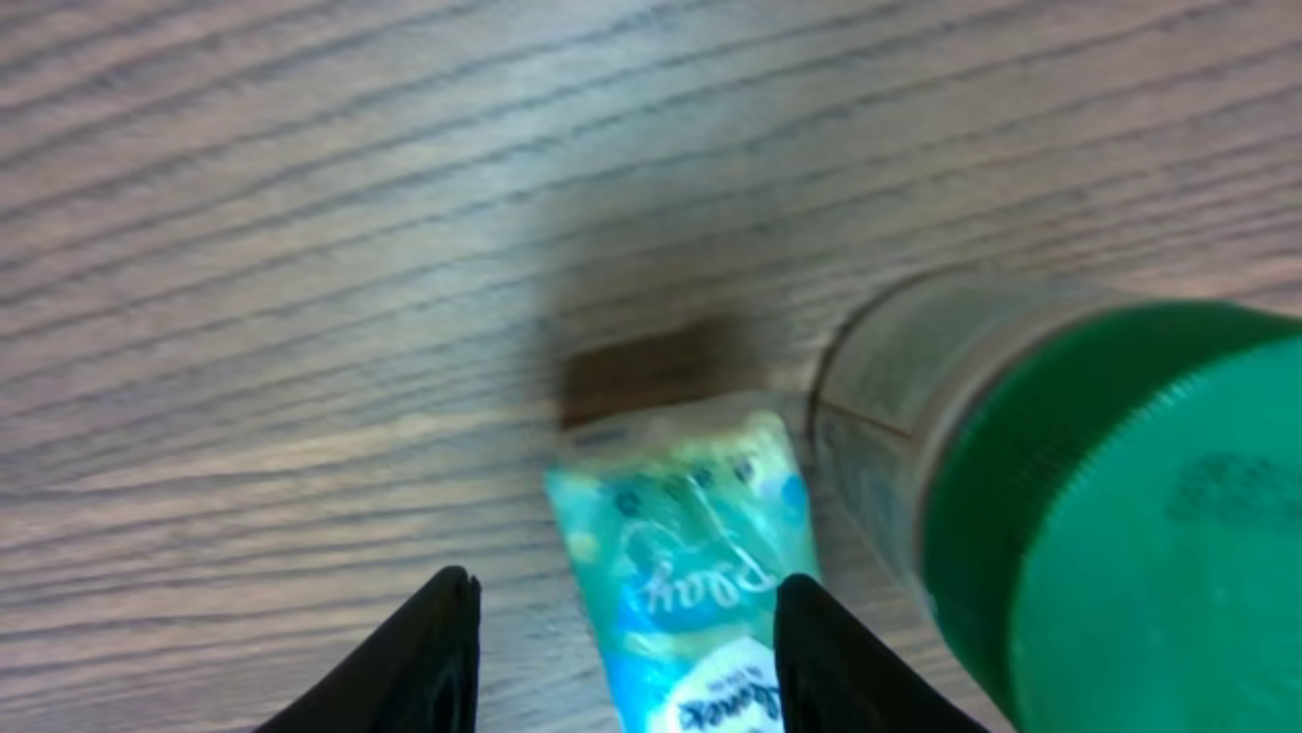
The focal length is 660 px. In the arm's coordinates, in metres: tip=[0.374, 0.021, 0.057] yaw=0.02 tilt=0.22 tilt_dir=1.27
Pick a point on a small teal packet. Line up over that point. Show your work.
Small teal packet: at (682, 550)
Where the gripper would land: (637, 543)
Error right in the picture ≈ 0.008 m
Error up in the picture ≈ -0.001 m
Picture right, in the arm's axes = (cos(yaw), sin(yaw)) = (cos(0.02), sin(0.02)) = (1.000, 0.020)
Picture up, in the arm's axes = (-sin(yaw), cos(yaw)) = (-0.020, 1.000)
Move = error right × picture right + error up × picture up = 0.008 × (1.000, 0.020) + (-0.001) × (-0.020, 1.000) = (0.008, -0.001) m
Target = tip + move = (0.374, 0.021) + (0.008, -0.001) = (0.382, 0.020) m
Distance to move = √(0.008² + (-0.001)²) = 0.008 m
Lined up before moving (within 0.02 m)? 0.008 < 0.02, so yes
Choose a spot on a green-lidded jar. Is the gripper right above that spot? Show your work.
Green-lidded jar: at (1099, 489)
Where the gripper would land: (637, 543)
Error right in the picture ≈ 0.052 m
Error up in the picture ≈ 0.025 m
Picture right, in the arm's axes = (cos(yaw), sin(yaw)) = (cos(0.02), sin(0.02)) = (1.000, 0.020)
Picture up, in the arm's axes = (-sin(yaw), cos(yaw)) = (-0.020, 1.000)
Move = error right × picture right + error up × picture up = 0.052 × (1.000, 0.020) + 0.025 × (-0.020, 1.000) = (0.051, 0.026) m
Target = tip + move = (0.374, 0.021) + (0.051, 0.026) = (0.425, 0.047) m
Distance to move = √(0.051² + 0.026²) = 0.057 m
Lined up (within 0.02 m)? 0.057 ≥ 0.02, so no
